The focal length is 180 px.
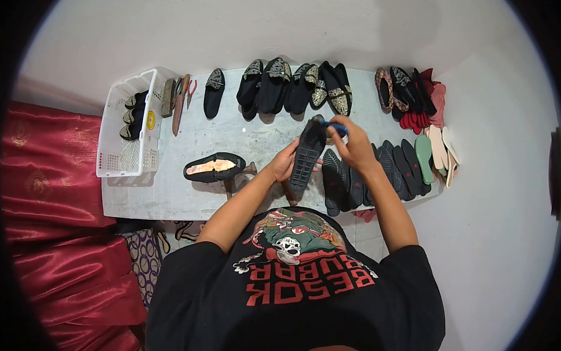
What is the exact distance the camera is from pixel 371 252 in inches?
54.67

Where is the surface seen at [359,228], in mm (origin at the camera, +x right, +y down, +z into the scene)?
(689, 462, 1466)

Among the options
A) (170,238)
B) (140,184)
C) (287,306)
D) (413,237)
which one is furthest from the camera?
(170,238)

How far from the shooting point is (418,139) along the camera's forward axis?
2.355ft

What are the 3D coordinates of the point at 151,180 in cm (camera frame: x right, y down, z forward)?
(-59.9, 2.4, 69.9)

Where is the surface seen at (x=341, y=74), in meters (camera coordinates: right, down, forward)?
(0.274, -0.455, 0.708)

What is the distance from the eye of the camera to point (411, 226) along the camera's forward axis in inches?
12.92

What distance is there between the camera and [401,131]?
747 millimetres

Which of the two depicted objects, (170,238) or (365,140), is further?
(170,238)

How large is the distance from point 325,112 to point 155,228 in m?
1.61

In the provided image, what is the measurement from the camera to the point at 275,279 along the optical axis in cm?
21.5

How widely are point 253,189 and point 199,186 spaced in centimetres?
36.4

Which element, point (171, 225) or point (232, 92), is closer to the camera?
point (232, 92)

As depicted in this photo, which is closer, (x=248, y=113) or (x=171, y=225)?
(x=248, y=113)

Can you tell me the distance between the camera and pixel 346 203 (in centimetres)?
70.8

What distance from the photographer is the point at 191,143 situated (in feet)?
2.32

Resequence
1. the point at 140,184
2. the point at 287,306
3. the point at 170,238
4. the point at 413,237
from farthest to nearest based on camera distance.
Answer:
the point at 170,238 → the point at 140,184 → the point at 413,237 → the point at 287,306

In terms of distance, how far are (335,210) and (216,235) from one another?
1.636 ft

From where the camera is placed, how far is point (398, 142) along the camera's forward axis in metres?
0.74

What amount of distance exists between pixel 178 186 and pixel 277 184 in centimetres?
42.9

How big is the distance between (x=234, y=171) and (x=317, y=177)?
35.1 cm

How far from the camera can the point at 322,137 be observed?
49.8 centimetres

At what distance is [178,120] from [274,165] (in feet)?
1.78
